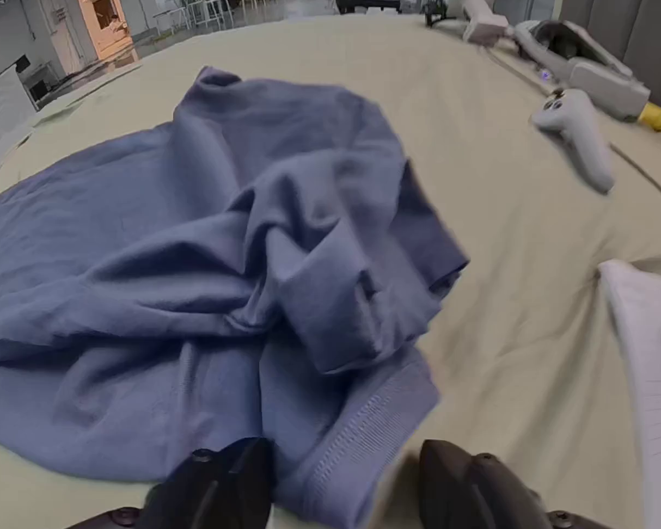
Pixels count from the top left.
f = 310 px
How much distance separates the camera from the spot at (205, 352)?
Answer: about 12.4 cm
Range to the spot at (324, 502)?
Answer: about 7.7 cm
Say the depth of the spot at (127, 232).
Answer: about 18.7 cm
Give me the range from the camera to the spot at (516, 180).
Answer: about 19.1 cm
need distance the spot at (516, 180) to the spot at (263, 192)
Answer: about 17.6 cm
How far does the camera sit from the spot at (506, 294)?
Answer: about 13.7 cm
Tell me how far into the scene the spot at (587, 332) sits, measured from the camera.
Answer: about 11.9 cm
More than 6 cm between the camera and the spot at (263, 192)? (yes/no)
Answer: yes
